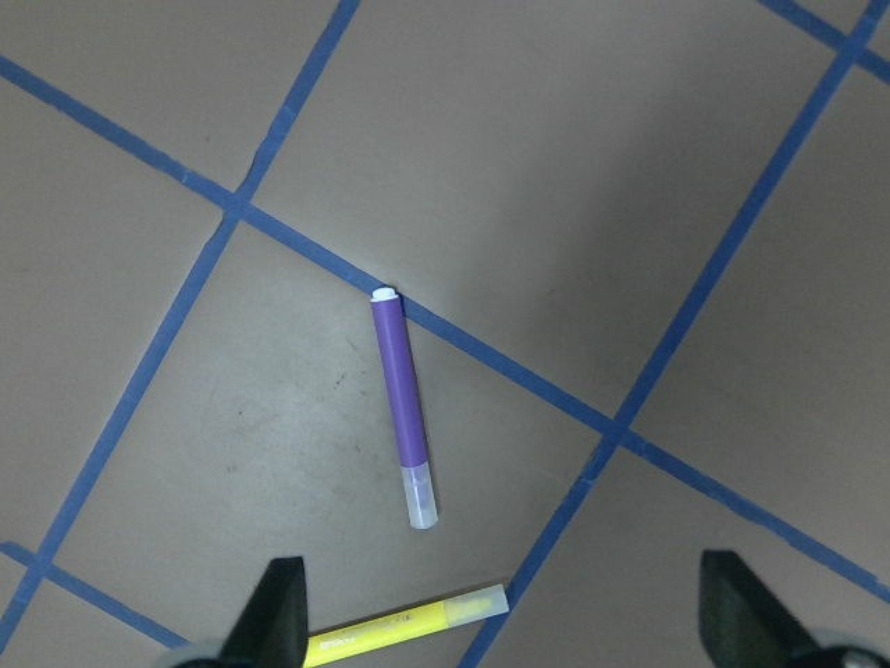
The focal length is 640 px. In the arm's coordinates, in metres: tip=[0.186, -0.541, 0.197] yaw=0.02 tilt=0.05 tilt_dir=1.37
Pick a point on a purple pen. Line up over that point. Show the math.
Purple pen: pixel (391, 326)
Where the gripper would land: (470, 414)
Offset right in the picture ≈ -0.042 m
Offset up in the picture ≈ 0.052 m
Picture right, in the arm's axes = (cos(yaw), sin(yaw)) = (cos(0.02), sin(0.02)) = (1.000, 0.020)
Picture up, in the arm's axes = (-sin(yaw), cos(yaw)) = (-0.020, 1.000)
Move = offset right × picture right + offset up × picture up = -0.042 × (1.000, 0.020) + 0.052 × (-0.020, 1.000) = (-0.043, 0.051) m
Goal = tip + move = (0.186, -0.541) + (-0.043, 0.051) = (0.143, -0.490) m
Distance to move = √((-0.043)² + 0.051²) = 0.067 m
Lined up to begin with (within 0.02 m)? 0.067 ≥ 0.02, so no
